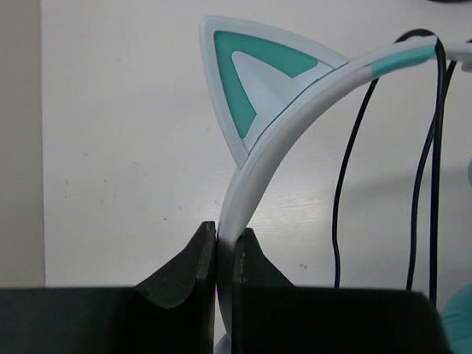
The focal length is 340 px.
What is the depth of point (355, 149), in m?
0.377
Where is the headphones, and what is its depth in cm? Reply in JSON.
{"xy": [273, 79], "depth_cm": 11.5}
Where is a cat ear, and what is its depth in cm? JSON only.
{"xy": [260, 66], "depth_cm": 11.4}
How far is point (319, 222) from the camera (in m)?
0.380
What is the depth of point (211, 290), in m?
0.094
